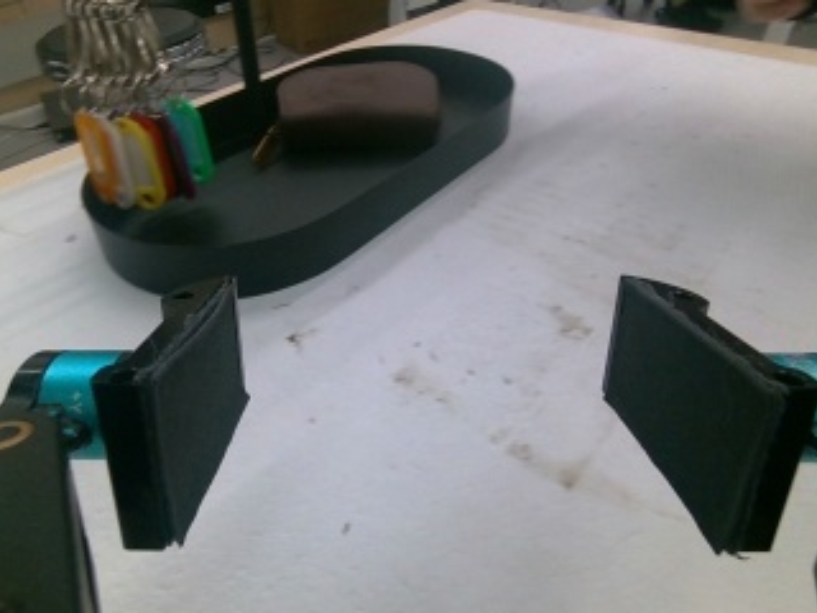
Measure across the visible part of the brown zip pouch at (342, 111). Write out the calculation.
Real size ≈ 10.6 cm
Opposite edges: (275, 118), (441, 103)
Apparent size = sqrt((441 - 275)^2 + (118 - 103)^2) = 167 px
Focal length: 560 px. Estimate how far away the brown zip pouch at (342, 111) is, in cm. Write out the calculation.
Distance = focal length * real size / apparent size = 560 * 10.6 / 167 = 35.5 cm
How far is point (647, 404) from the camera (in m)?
0.094
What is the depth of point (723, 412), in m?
0.076
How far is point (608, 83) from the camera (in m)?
0.442
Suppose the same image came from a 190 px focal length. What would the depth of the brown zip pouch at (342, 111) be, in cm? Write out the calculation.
Distance = focal length * real size / apparent size = 190 * 10.6 / 167 = 12.1 cm
